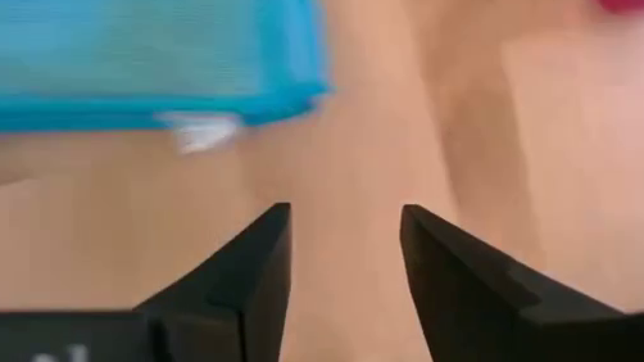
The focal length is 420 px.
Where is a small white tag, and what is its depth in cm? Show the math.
Pixel: (199, 131)
Edge pixels: (200, 112), (200, 152)
Span in the image = 152 - 112 = 40 px
Real span ~ 1.5 cm
Depth = focal length * real span / span in the image = 420 * 1.5 / 40 = 15.8 cm
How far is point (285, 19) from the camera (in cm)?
16.9
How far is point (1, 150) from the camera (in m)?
0.141
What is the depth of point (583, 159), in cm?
22.1
